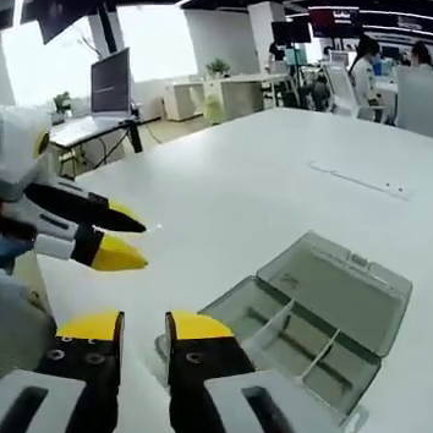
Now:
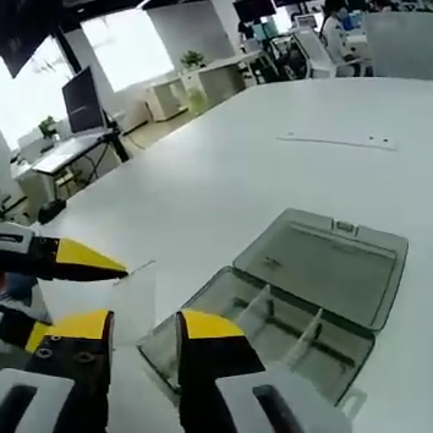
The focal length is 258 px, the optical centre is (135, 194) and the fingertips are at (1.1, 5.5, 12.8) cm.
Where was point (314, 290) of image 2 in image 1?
[328, 312]
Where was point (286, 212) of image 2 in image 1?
[307, 235]
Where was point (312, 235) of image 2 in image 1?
[328, 263]
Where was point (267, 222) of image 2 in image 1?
[288, 241]
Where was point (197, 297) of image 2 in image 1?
[221, 301]
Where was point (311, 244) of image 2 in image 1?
[327, 270]
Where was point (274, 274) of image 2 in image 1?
[293, 291]
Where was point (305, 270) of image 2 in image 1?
[321, 292]
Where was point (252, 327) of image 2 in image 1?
[266, 339]
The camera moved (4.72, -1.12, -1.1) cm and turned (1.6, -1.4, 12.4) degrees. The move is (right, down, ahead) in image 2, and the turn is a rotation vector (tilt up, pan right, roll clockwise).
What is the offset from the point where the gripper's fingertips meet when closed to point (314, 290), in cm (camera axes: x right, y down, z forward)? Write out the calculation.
Same point in image 1: (328, 312)
Lens distortion: too large to triangulate
Estimated depth ~ 17.5 cm
Right of the camera ~ 15.8 cm
Down from the camera ~ 8.5 cm
From the fingertips = (right, down, depth) - fingertips = (15.8, 8.5, 17.5) - (1.1, 5.5, 12.8) = (14.7, 3.0, 4.7) cm
Between the fingers? no
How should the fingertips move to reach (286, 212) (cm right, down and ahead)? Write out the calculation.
Same point in image 1: (307, 235)
Lens distortion: too large to triangulate
Estimated depth ~ 27.7 cm
Right of the camera ~ 18.5 cm
Down from the camera ~ 2.2 cm
From the fingertips = (right, down, depth) - fingertips = (18.5, 2.2, 27.7) - (1.1, 5.5, 12.8) = (17.4, -3.3, 14.9) cm
Between the fingers? no
